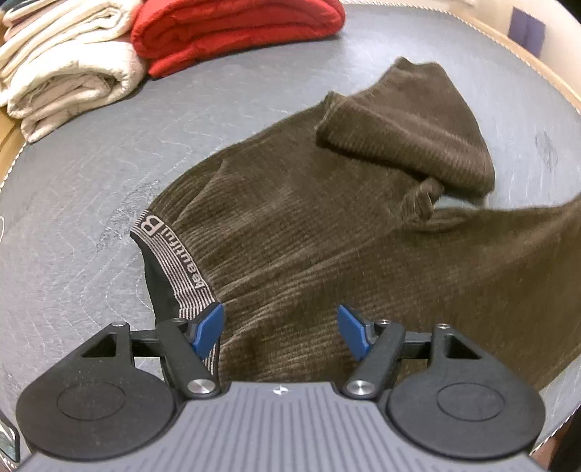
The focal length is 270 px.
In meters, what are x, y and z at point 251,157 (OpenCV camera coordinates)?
(-0.047, -0.129, 0.370)

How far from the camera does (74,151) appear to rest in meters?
0.50

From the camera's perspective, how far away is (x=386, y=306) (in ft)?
0.80

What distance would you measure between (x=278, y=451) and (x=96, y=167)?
0.59 meters

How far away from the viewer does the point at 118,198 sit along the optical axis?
387mm

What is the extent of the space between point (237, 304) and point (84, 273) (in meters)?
0.27

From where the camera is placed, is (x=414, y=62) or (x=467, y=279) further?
(x=414, y=62)

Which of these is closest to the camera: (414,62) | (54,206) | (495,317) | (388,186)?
(495,317)

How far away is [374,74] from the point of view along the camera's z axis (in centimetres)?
48.3

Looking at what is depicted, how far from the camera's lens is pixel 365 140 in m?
0.34

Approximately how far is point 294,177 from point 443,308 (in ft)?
0.78

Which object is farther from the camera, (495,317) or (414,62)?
(414,62)

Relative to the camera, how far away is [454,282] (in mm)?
244

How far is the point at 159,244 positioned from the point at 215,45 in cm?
60.5

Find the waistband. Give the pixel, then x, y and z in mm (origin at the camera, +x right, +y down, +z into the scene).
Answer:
(174, 264), at (-123, 19, 286)

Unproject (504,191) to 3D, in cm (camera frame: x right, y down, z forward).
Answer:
(34.3, -8.6, 31.1)

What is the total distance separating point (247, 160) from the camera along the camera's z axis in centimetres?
36.6

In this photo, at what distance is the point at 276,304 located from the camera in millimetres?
252
